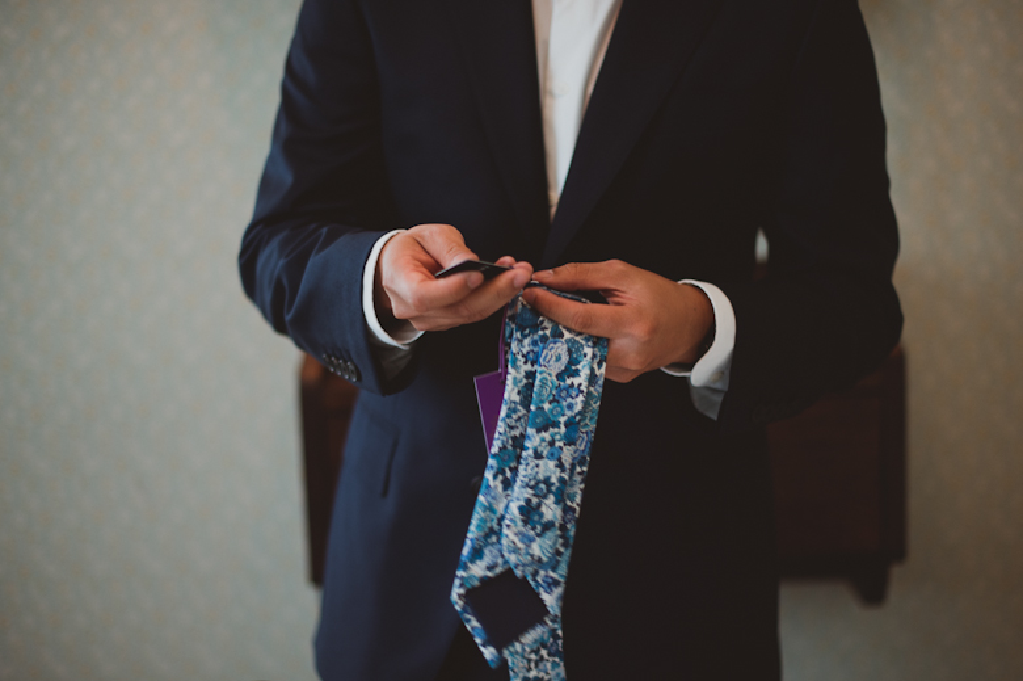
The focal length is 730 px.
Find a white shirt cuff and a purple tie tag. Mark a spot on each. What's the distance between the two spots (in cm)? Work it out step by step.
White shirt cuff: pixel (714, 357), depth ≈ 45.6 cm
Purple tie tag: pixel (492, 390), depth ≈ 44.7 cm
Offset in the image plane ≈ 13.9 cm
Depth offset = 45.6 - 44.7 = 0.9 cm
Straight-line distance = √(offset in the image plane² + depth offset²) = √(13.9² + 0.9²) = 13.9 cm
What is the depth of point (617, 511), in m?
0.507
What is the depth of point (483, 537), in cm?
44.3
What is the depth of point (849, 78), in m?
0.476
